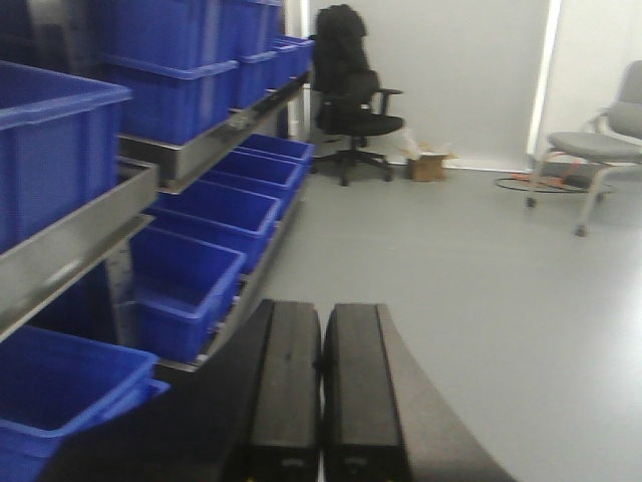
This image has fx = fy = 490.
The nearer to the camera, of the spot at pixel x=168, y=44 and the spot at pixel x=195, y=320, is the spot at pixel x=168, y=44.
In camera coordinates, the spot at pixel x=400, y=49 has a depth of 3.68 m.
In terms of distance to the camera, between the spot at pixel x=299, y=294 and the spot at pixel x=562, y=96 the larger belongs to the spot at pixel x=562, y=96.
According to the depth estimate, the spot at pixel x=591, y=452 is 1.33 m from the camera.
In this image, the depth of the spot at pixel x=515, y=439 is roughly 1.37 m.
